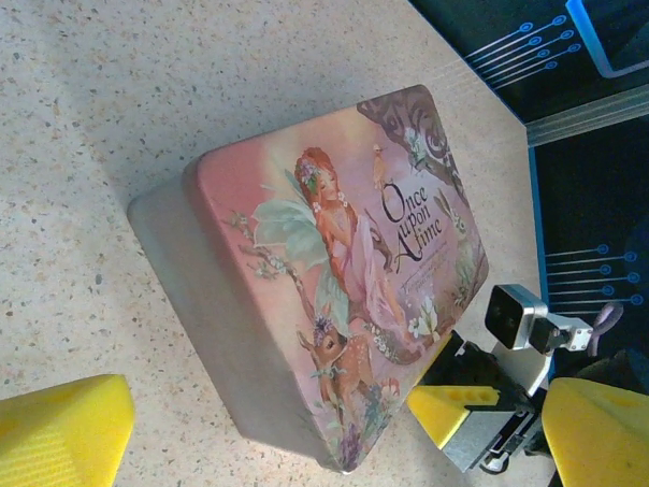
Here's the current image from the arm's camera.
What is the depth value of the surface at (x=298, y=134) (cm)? 22.7
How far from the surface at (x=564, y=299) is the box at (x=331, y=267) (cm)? 69.8
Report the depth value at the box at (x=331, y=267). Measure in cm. 23.0
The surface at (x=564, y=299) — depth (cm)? 76.3
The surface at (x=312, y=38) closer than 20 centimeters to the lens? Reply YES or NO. NO
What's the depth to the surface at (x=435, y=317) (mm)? 301
